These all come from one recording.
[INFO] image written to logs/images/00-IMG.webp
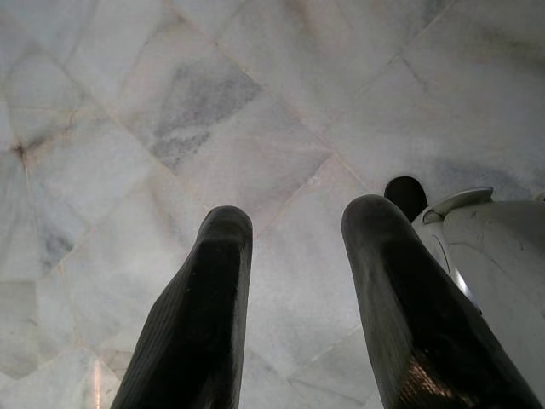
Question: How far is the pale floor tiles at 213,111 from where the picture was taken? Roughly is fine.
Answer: 656 millimeters

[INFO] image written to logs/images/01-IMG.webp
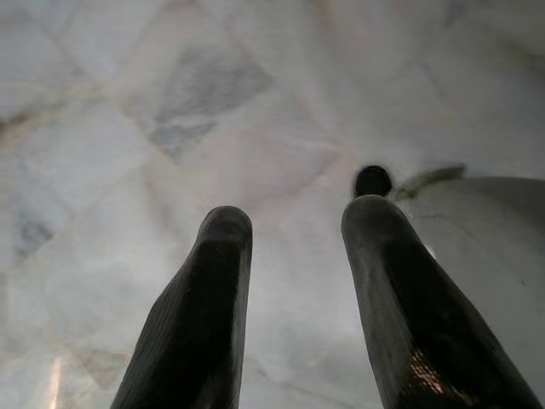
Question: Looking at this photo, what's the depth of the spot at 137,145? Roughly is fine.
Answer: 655 millimeters

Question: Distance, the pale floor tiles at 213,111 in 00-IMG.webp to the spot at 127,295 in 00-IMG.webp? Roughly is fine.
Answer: 428 millimeters

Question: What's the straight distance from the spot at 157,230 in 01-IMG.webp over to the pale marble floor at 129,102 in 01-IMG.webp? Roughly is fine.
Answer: 247 millimeters

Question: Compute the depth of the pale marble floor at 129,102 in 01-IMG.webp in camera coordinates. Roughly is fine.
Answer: 653 millimeters

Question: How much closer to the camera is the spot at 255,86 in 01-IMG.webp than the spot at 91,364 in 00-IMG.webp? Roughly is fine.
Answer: 174 millimeters

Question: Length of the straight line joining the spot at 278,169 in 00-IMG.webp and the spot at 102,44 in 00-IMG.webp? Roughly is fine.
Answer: 446 millimeters

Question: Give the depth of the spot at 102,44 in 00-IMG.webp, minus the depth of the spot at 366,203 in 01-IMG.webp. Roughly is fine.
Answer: 603 millimeters

